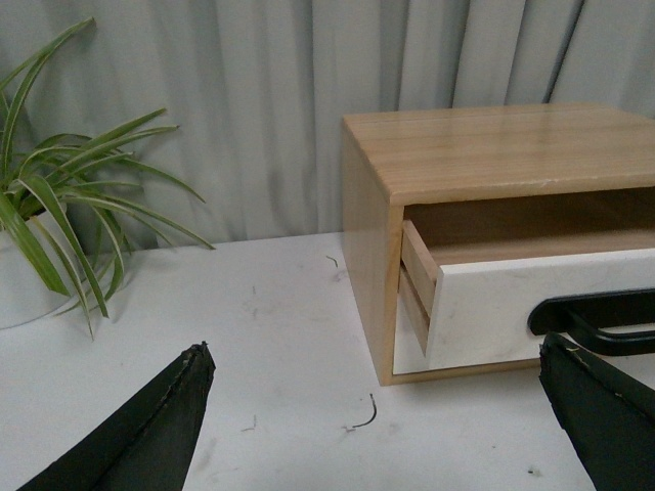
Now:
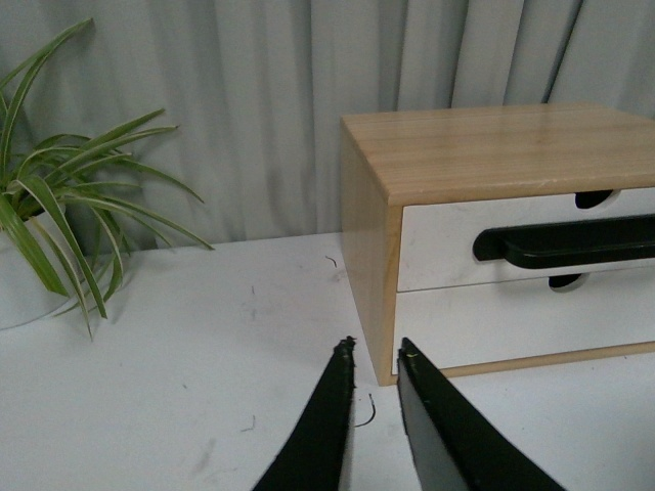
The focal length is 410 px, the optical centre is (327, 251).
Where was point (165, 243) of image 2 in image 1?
[166, 243]
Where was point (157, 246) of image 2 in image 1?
[158, 245]
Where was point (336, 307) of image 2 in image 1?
[337, 307]
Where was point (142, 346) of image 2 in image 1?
[143, 345]
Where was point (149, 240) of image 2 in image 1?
[151, 240]
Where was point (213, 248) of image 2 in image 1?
[214, 247]
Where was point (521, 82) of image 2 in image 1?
[522, 82]
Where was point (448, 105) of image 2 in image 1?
[450, 105]
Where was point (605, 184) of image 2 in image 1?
[607, 184]
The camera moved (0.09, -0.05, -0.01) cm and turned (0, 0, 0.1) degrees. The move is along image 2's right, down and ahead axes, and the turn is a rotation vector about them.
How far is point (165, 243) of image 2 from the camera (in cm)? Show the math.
Same point in image 1: (166, 243)
Lens distortion: small
Without the rotation = (166, 243) rotated by (0, 0, -0.1) degrees = (166, 243)
Disparity in x = 166 − 165 = 1 px, too small to triangulate
Depth by eye ≈ 62.2 cm
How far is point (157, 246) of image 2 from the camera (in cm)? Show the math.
Same point in image 1: (158, 245)
Lens distortion: small
Without the rotation = (158, 245) rotated by (0, 0, -0.1) degrees = (158, 245)
Disparity in x = 158 − 157 = 1 px, too small to triangulate
Depth by eye ≈ 62.3 cm
